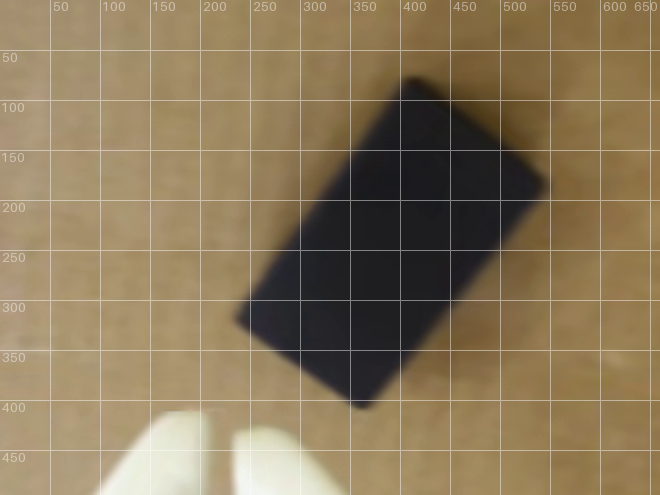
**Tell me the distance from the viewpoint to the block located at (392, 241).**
17.9 cm.

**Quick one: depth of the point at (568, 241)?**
19.5 cm.

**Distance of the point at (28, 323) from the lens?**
19.0 cm.

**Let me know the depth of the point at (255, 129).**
19.0 cm.

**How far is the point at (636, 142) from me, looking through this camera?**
19.5 cm.

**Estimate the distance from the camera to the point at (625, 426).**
19.9 cm.

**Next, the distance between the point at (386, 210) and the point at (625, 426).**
5.2 cm.

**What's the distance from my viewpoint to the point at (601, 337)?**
19.7 cm.

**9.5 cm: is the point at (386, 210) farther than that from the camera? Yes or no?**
Yes.

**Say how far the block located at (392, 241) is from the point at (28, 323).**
5.2 cm.

